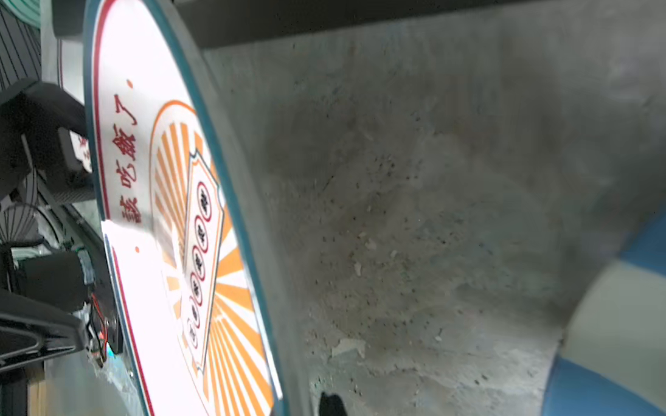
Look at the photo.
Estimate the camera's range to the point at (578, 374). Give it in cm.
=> Looks like 12.0 cm.
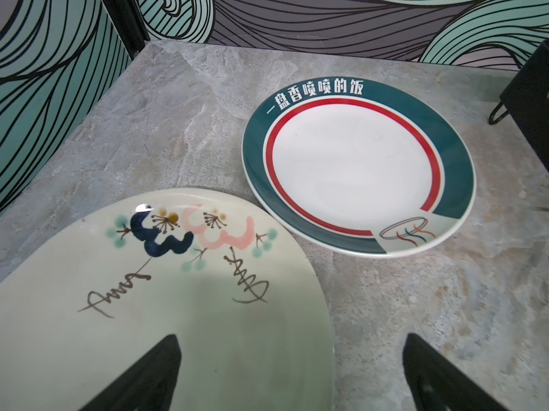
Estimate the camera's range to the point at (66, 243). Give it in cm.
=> Looks like 17.1 cm.
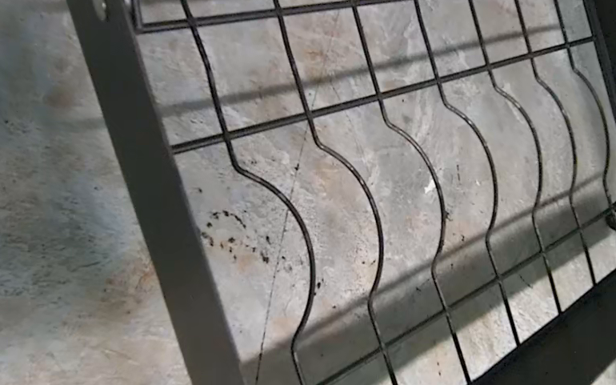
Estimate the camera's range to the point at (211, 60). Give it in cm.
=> Looks like 20.8 cm.
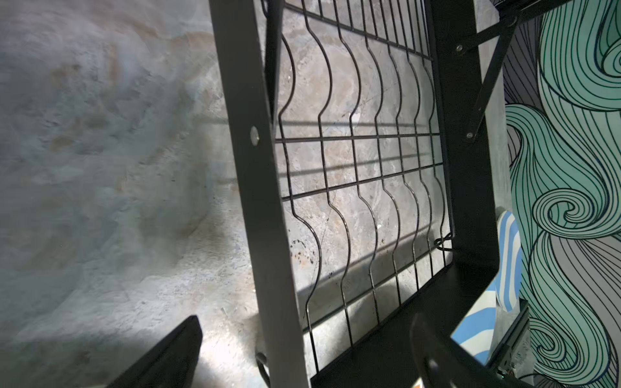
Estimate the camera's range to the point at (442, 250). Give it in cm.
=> Looks like 30.4 cm.
